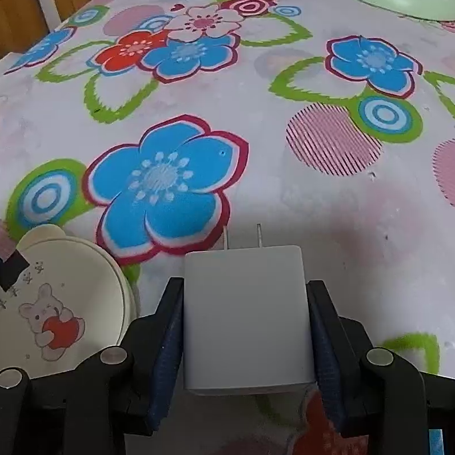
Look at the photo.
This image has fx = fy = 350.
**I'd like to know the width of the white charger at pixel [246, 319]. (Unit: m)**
0.04 m

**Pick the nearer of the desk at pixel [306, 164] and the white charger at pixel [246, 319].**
The white charger

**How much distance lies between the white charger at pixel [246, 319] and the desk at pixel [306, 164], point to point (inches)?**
4 in

